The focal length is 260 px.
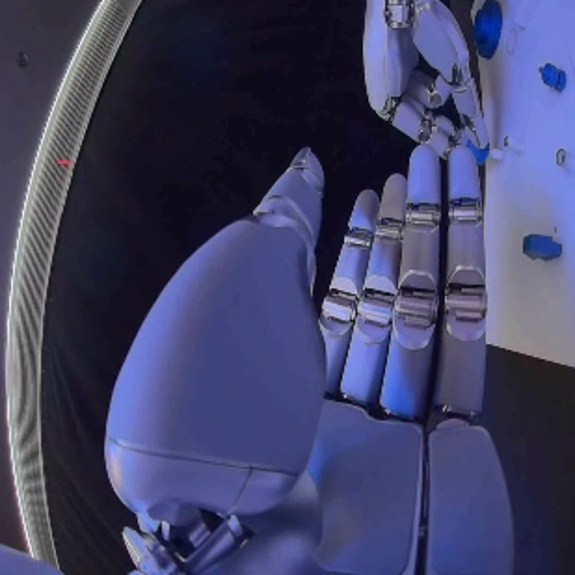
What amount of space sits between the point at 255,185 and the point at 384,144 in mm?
330

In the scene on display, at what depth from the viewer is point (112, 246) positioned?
751 mm

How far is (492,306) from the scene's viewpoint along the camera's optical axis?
0.650 ft

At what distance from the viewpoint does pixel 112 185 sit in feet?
2.58

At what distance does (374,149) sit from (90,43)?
1.49 meters

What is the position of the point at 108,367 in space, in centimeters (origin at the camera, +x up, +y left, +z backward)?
(-22.9, 59.1, -71.0)

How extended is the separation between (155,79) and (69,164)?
1.810ft

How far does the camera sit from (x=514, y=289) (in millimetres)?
164

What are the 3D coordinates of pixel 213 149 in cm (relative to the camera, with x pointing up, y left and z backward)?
(31.6, 21.8, -66.5)

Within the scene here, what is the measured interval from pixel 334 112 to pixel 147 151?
63.5cm

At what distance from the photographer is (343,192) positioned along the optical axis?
554mm

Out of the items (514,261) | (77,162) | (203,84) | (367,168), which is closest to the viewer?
(514,261)

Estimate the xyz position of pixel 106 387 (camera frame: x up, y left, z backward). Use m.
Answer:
(-0.287, 0.602, -0.705)

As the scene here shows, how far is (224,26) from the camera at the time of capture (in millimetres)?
712

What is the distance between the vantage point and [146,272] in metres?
0.69

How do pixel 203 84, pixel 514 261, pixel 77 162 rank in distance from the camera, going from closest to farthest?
pixel 514 261
pixel 203 84
pixel 77 162

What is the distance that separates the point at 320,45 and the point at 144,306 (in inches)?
32.13

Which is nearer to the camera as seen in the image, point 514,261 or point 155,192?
point 514,261

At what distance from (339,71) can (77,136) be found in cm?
120.8

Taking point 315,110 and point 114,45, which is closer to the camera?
point 315,110

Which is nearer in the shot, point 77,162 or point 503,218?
point 503,218

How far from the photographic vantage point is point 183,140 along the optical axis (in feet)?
2.30

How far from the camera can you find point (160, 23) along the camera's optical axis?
0.85 m
